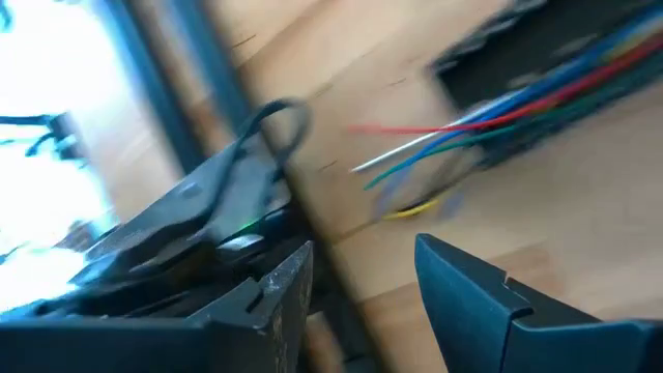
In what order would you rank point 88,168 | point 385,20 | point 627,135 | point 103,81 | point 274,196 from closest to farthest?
point 627,135 → point 385,20 → point 274,196 → point 103,81 → point 88,168

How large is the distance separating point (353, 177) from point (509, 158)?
87mm

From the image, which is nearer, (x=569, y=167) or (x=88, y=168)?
(x=569, y=167)

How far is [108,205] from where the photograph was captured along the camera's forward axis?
311 millimetres

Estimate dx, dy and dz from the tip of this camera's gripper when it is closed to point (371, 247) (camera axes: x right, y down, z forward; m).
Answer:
(0.013, 0.017, 0.101)

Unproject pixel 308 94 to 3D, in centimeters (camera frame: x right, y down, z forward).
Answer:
(-1.6, -6.0, 21.4)

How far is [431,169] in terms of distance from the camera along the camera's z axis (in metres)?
0.189

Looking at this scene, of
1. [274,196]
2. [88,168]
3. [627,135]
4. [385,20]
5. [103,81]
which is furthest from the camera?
[88,168]

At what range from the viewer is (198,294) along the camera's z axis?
10.5cm

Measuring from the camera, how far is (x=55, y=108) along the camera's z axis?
12.69 inches

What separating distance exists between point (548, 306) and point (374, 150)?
0.486ft

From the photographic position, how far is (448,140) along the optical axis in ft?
0.603

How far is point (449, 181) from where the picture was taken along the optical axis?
0.186m

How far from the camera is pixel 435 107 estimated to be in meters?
0.183

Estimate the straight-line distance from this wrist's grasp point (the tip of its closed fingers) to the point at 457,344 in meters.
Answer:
0.041

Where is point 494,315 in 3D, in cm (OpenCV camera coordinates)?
(3.0, 2.3, 6.2)

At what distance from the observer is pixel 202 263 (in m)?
0.117

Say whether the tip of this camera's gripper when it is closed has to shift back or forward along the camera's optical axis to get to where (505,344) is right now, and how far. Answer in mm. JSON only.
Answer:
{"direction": "back", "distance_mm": 51}

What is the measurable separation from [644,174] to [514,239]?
62 mm

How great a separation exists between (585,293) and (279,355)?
0.569 ft

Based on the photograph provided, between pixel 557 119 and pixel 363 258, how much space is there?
130 mm

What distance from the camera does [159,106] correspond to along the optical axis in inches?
10.43

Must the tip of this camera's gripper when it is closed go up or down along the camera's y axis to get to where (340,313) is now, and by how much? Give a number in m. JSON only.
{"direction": "down", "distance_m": 0.064}

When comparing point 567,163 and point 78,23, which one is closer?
point 567,163

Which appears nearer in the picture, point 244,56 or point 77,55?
point 244,56

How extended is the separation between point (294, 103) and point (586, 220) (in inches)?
6.87

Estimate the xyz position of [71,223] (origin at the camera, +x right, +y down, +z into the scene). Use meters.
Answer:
(-0.268, 0.035, 0.340)
